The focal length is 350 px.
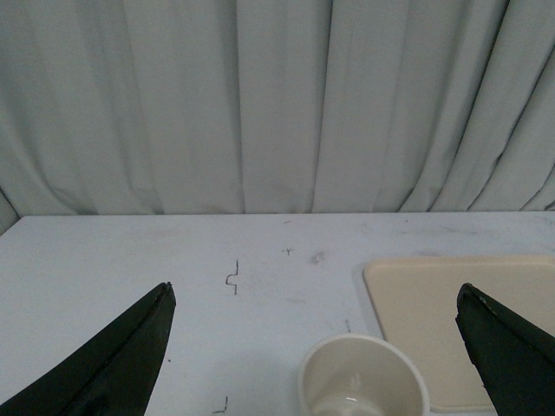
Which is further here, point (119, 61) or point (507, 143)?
point (507, 143)

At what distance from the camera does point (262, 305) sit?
0.44m

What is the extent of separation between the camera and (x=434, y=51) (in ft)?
1.53

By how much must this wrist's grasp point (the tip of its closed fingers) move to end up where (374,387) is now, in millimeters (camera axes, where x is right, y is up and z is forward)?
(80, -139, 214)

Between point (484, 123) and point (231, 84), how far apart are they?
14.81 inches

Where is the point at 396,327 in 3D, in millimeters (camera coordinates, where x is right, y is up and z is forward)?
(141, -135, 407)

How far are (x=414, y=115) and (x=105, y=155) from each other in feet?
1.57

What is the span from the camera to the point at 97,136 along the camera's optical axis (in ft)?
1.69

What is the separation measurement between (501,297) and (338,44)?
0.39 meters

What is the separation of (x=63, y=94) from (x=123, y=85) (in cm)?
8.2

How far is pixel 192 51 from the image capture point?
452 mm

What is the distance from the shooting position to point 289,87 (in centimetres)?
48.0

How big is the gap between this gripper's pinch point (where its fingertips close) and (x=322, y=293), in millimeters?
368

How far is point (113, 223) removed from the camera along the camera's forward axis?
60.7 centimetres

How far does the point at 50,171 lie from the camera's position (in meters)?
0.56

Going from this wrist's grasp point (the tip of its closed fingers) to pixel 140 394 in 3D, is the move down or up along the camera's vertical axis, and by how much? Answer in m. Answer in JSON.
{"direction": "down", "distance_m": 0.022}

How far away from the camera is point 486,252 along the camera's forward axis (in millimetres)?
534

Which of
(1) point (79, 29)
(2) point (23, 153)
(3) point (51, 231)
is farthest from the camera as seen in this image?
(3) point (51, 231)

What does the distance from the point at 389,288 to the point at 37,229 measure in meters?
0.58

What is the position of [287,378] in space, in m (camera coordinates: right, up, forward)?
(0.010, -0.168, 0.351)

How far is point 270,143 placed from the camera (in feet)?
1.74

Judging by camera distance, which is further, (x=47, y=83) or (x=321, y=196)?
(x=321, y=196)

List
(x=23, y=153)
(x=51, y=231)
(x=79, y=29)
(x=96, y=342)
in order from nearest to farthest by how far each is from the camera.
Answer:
(x=96, y=342)
(x=79, y=29)
(x=23, y=153)
(x=51, y=231)

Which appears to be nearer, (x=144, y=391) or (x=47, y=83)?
(x=144, y=391)

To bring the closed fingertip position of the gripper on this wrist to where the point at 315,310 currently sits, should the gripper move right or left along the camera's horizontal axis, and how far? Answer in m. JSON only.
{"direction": "right", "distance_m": 0.038}

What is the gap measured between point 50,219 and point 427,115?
0.66 m

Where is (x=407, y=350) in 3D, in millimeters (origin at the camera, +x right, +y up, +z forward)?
(143, -151, 379)
